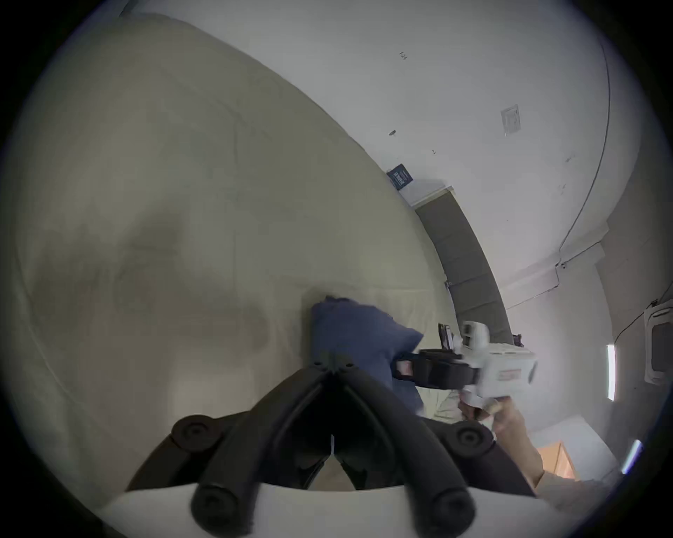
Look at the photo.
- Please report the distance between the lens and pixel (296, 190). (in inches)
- 10.6 inches.
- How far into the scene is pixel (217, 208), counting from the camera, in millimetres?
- 158 millimetres.
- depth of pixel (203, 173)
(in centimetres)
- 15.3 centimetres.
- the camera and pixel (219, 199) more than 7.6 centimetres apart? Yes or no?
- Yes.
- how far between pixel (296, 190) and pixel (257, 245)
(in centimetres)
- 12.7 centimetres.
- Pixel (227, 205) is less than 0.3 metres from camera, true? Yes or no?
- Yes.
